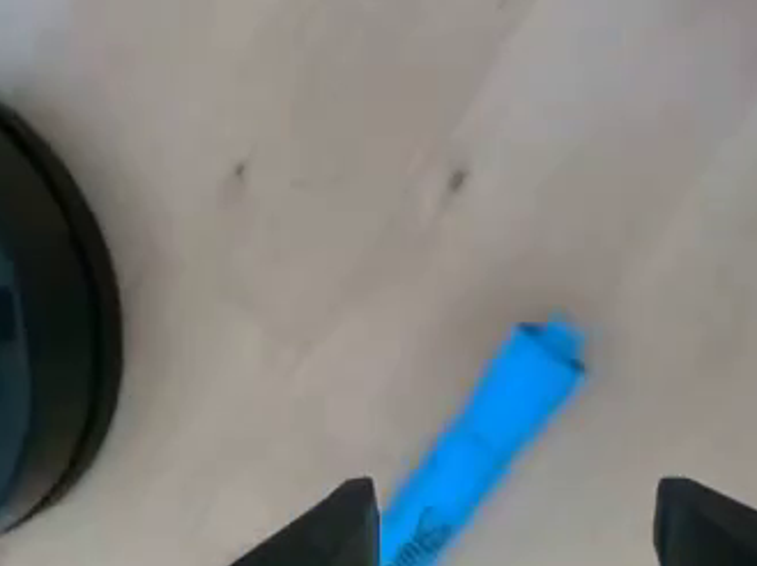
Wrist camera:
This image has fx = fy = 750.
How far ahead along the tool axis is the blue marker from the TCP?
Around 4.7 centimetres to go.
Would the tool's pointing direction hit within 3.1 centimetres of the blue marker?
yes
